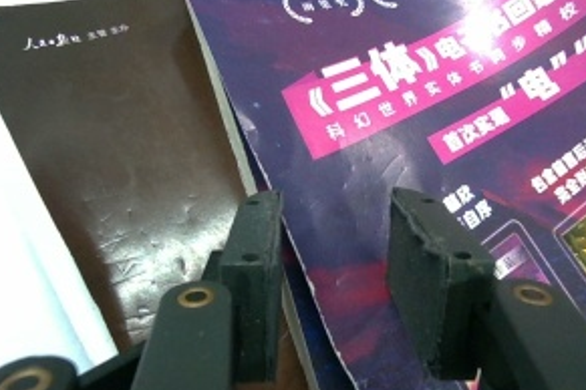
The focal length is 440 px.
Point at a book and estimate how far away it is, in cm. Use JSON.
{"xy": [89, 61], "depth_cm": 13.9}
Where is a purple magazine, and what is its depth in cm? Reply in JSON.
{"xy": [502, 81], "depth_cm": 15.6}
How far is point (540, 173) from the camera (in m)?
0.143
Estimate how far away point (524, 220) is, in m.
0.136
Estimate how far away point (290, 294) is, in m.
0.112
